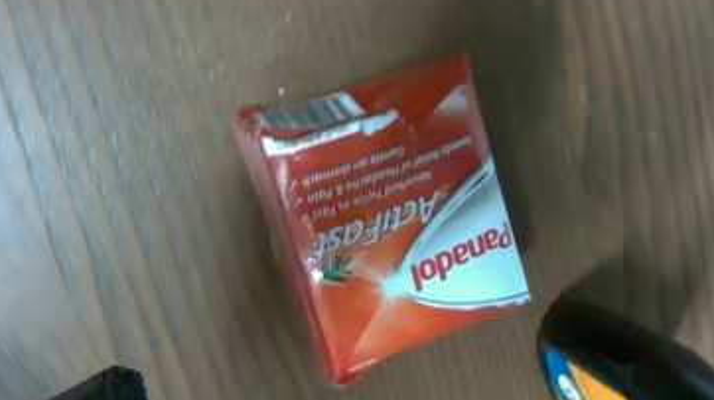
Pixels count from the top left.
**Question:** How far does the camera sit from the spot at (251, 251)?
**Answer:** Roughly 21.4cm from the viewpoint.

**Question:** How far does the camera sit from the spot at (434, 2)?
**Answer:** Roughly 22.0cm from the viewpoint.

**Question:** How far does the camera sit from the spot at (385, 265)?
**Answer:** Roughly 19.1cm from the viewpoint.

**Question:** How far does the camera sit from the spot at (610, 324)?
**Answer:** Roughly 22.3cm from the viewpoint.

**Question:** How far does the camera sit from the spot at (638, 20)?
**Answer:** Roughly 24.6cm from the viewpoint.

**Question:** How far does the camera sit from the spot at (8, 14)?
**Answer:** Roughly 18.5cm from the viewpoint.

